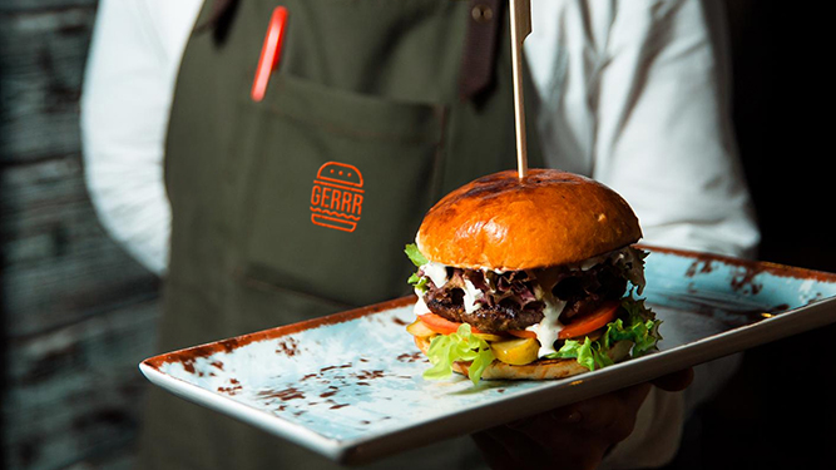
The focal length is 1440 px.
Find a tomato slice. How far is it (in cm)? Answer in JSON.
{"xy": [580, 322], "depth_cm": 76.4}
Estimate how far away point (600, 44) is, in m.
0.94
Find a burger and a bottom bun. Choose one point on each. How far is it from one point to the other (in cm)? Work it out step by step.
Burger: at (529, 280), depth ≈ 76.8 cm
Bottom bun: at (534, 366), depth ≈ 76.4 cm
Offset in the image plane ≈ 4.6 cm
Depth offset = 76.8 - 76.4 = 0.4 cm
Straight-line distance = sqrt(offset in the image plane^2 + depth offset^2) = sqrt(4.6^2 + 0.4^2) = 4.6 cm
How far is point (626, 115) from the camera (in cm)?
94.6
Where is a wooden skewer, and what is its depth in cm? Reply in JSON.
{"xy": [518, 39], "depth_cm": 73.5}
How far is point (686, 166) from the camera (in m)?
0.93
